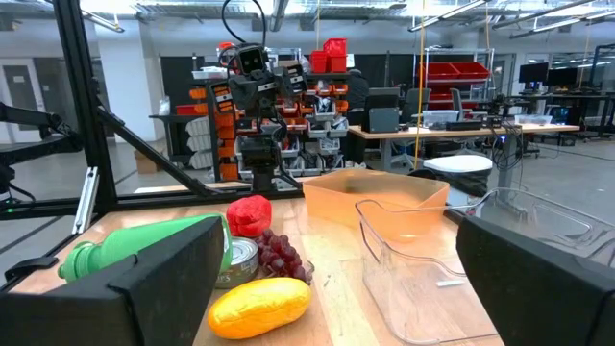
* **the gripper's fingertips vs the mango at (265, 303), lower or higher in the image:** higher
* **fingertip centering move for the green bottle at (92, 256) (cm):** 25.4 left / 15.1 down
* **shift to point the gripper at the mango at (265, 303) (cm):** 5.7 left / 18.6 down
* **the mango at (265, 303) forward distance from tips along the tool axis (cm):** 16.2
